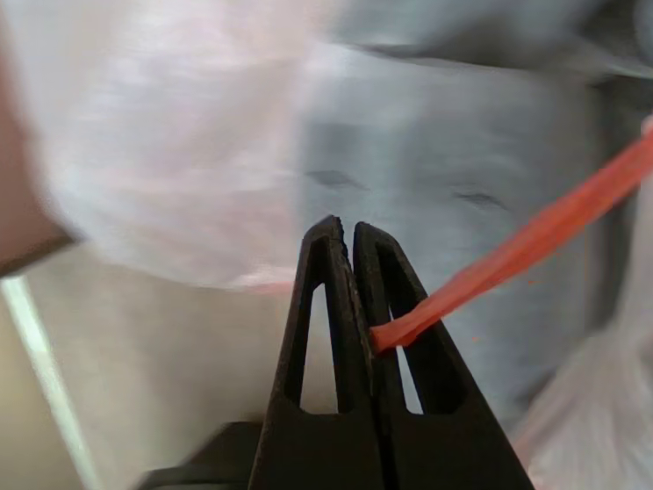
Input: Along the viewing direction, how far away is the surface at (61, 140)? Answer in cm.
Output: Approximately 47.9cm.
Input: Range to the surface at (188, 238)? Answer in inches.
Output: That's 21.7in.
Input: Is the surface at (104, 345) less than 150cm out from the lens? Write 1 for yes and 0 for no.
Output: 1
